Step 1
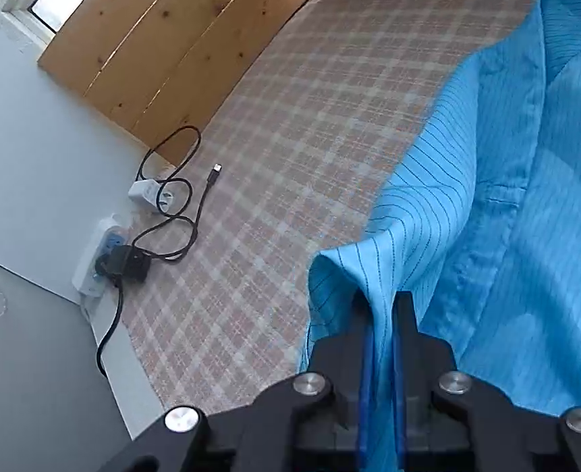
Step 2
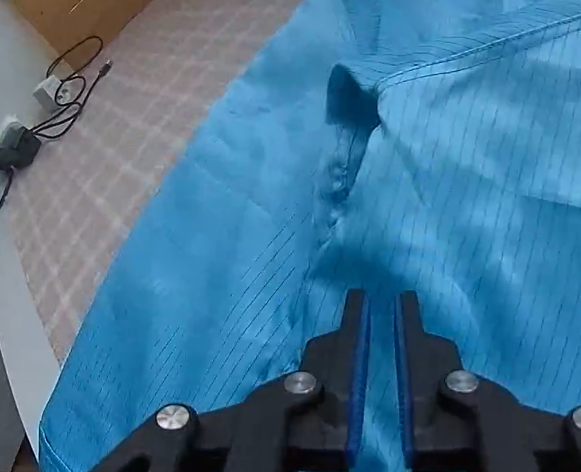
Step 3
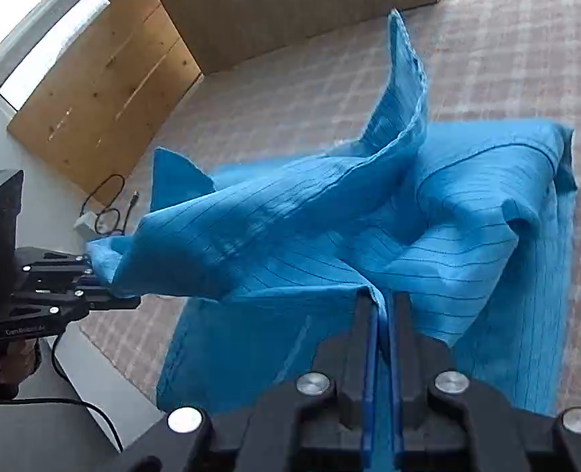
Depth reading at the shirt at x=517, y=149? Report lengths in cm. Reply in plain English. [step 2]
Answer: 14.1 cm from the camera.
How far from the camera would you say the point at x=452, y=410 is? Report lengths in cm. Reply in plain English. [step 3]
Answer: About 7.1 cm from the camera.
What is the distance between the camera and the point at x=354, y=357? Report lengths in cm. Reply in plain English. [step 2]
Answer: 9.1 cm.
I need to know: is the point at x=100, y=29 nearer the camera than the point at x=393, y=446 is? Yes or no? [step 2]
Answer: no
